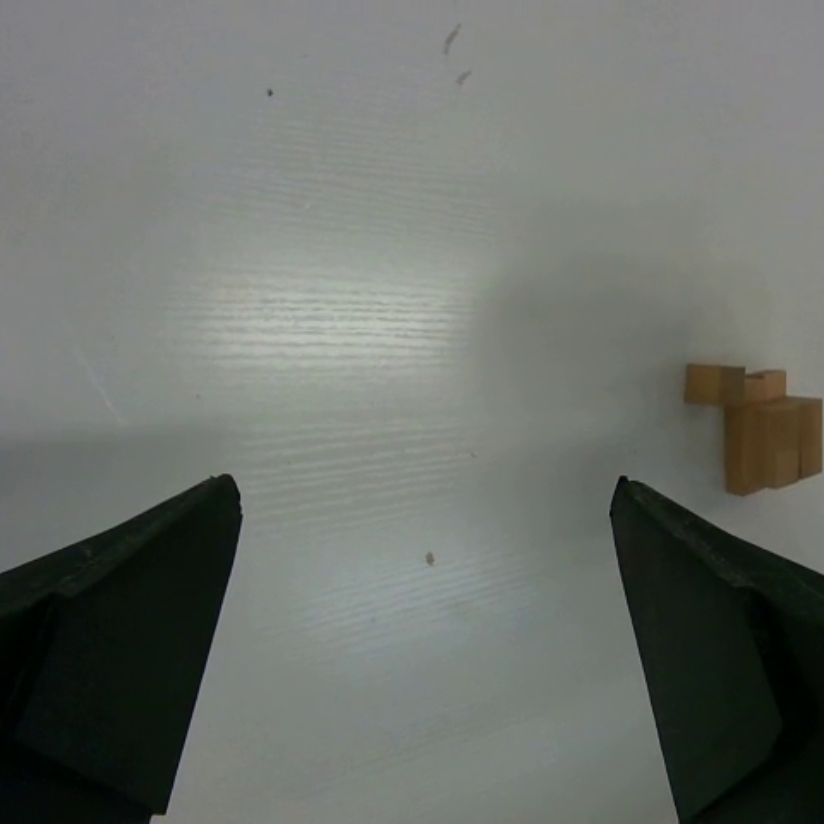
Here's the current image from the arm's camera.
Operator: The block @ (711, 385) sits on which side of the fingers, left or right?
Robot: Right
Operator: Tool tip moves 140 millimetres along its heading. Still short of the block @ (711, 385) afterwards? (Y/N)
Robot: Y
